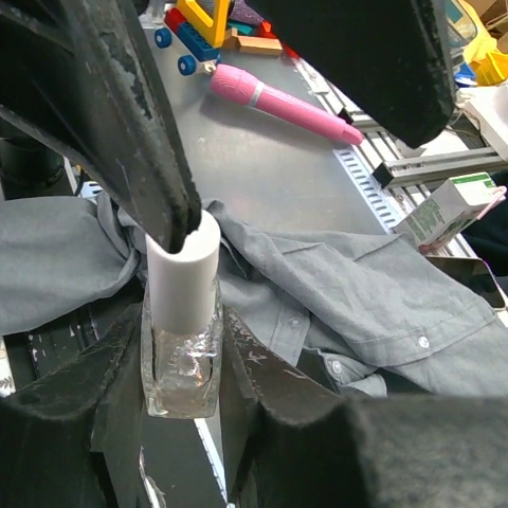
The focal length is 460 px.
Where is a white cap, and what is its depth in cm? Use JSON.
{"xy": [184, 270], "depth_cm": 9.1}
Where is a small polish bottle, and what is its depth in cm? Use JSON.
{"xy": [181, 330], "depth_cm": 10.8}
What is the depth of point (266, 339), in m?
0.43
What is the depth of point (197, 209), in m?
0.07
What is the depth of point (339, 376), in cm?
42.1
